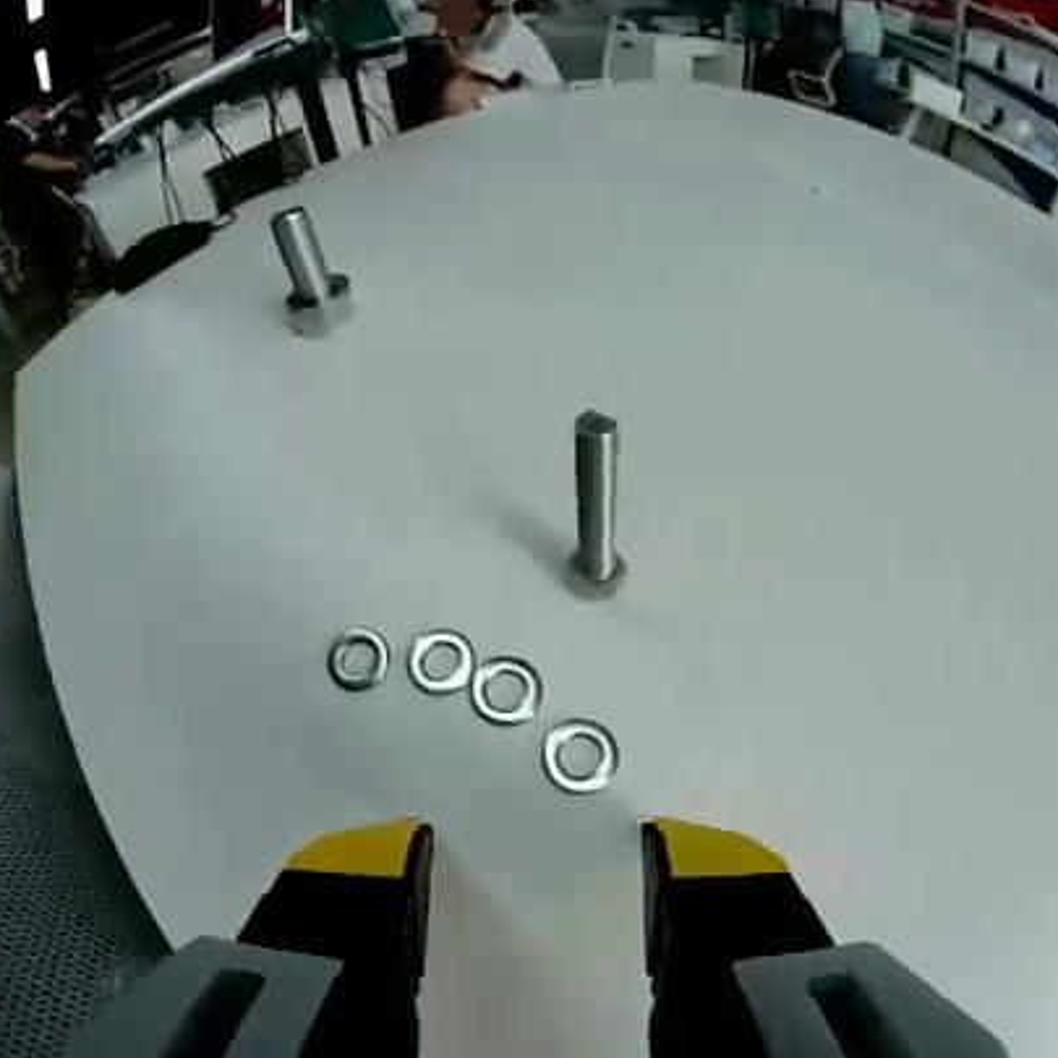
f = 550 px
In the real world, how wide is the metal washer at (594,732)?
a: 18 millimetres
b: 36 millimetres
a
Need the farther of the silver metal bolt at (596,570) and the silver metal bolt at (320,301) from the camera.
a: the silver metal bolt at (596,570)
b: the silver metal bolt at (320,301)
b
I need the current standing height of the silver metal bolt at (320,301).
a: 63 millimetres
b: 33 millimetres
a
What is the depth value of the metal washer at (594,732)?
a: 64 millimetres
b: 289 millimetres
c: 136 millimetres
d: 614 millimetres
c
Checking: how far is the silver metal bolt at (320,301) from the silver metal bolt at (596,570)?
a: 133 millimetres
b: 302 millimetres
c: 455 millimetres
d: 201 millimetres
d
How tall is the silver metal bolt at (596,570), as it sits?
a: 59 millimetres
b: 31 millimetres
a
